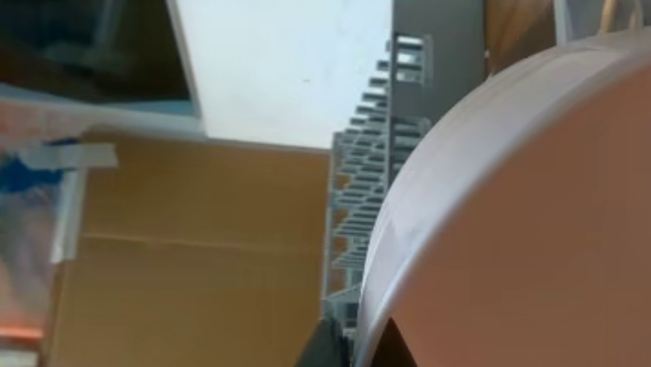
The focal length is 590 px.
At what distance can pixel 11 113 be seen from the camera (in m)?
1.21

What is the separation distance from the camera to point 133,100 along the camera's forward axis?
49.05 inches

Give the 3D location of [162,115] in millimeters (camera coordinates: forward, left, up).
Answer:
(1247, 342, 145)

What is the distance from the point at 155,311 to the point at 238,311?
0.522 feet

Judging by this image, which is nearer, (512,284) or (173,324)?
(512,284)

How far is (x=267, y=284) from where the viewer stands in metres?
1.20

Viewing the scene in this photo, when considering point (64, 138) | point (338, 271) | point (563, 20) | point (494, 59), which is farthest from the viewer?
point (64, 138)

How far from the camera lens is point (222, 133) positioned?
1.24 meters

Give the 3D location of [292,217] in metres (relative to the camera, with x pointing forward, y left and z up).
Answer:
(1.237, 0.066, -0.068)

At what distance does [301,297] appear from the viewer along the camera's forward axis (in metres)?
1.20

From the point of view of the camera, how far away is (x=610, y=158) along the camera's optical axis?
0.417 ft

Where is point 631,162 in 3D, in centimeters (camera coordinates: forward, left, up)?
(12.9, -6.9, 0.5)

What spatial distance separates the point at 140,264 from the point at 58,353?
8.34 inches

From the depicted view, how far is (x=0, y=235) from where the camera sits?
3.809 feet

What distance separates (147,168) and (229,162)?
165 millimetres

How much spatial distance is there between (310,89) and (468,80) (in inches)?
16.21

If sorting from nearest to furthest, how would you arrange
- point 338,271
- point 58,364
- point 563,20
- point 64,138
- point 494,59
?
point 563,20
point 494,59
point 338,271
point 58,364
point 64,138

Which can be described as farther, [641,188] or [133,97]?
[133,97]

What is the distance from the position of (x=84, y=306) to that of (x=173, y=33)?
596 millimetres

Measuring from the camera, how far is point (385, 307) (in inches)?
3.18

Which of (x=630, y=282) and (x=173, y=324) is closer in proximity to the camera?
(x=630, y=282)

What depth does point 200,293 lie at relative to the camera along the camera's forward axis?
3.874 feet

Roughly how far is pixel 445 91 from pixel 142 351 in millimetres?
831
